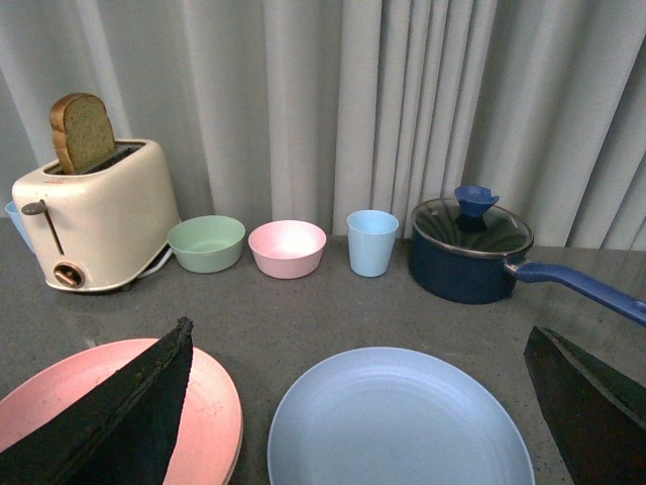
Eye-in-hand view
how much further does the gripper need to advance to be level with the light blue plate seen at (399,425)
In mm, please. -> about 172 millimeters
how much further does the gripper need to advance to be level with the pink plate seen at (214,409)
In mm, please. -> about 175 millimeters
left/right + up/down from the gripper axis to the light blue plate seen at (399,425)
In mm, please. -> 64 millimeters to the right, 271 millimeters down
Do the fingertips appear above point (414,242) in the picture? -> no
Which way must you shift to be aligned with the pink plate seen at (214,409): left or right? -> left
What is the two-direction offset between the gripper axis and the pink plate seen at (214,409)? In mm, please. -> 112 millimeters to the left, 253 millimeters down
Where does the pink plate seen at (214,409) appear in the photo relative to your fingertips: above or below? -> below
